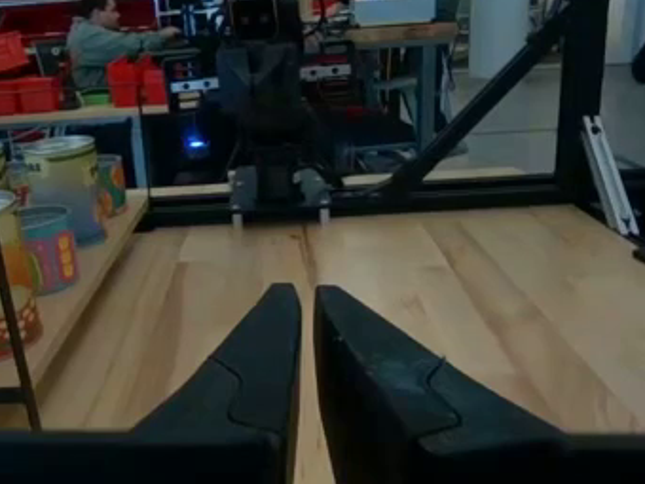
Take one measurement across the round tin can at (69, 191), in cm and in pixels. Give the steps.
Real size ≈ 5.9 cm
Endpoints: (31, 196), (97, 188)
Apparent size = √((97 − 31)² + (196 − 188)²) = 66 px
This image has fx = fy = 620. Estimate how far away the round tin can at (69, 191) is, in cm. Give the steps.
Depth = focal length × real size / apparent size = 620 × 5.9 / 66 = 55.4 cm
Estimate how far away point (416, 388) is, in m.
0.068
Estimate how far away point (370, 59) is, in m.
2.658
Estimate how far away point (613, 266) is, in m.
0.587
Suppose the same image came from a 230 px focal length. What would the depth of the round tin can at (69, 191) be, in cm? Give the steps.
Depth = focal length × real size / apparent size = 230 × 5.9 / 66 = 20.6 cm
